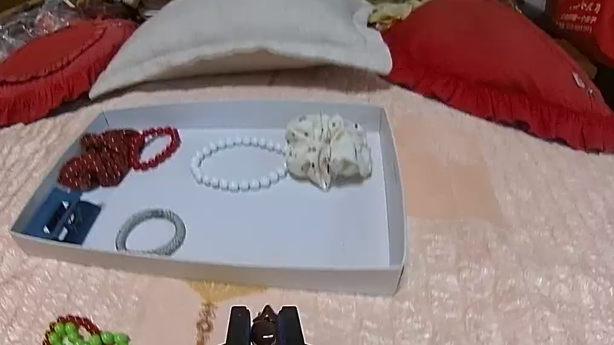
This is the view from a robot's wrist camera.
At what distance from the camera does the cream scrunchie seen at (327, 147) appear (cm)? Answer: 30.3
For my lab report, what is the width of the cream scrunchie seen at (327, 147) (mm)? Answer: 75
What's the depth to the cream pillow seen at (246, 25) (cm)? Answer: 42.5
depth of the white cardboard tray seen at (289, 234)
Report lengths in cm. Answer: 29.2
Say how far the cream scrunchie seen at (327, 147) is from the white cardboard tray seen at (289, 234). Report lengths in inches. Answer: 3.1
